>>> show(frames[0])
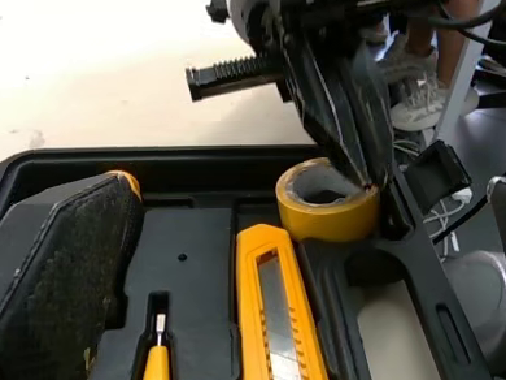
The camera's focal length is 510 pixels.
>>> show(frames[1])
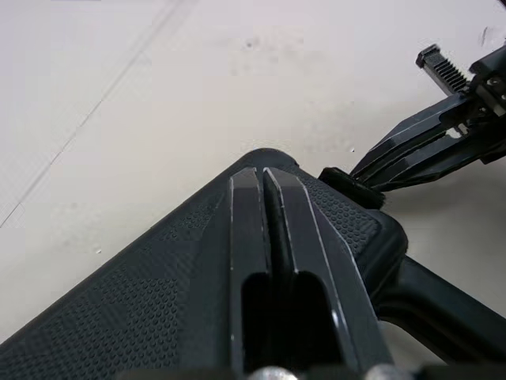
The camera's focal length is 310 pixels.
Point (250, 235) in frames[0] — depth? From the lens, point (250, 235) in frames[0] is about 21.8 centimeters away.
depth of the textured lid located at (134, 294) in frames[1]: Relative to the camera, the textured lid located at (134, 294) in frames[1] sits at a depth of 10.1 centimeters.
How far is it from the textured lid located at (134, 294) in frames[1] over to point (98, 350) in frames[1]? The distance from the textured lid located at (134, 294) in frames[1] to point (98, 350) in frames[1] is 1.8 centimeters.
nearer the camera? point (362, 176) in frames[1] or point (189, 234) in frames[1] Of point (362, 176) in frames[1] and point (189, 234) in frames[1], nearest the camera position is point (189, 234) in frames[1].
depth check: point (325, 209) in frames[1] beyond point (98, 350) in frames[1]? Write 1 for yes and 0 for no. 1
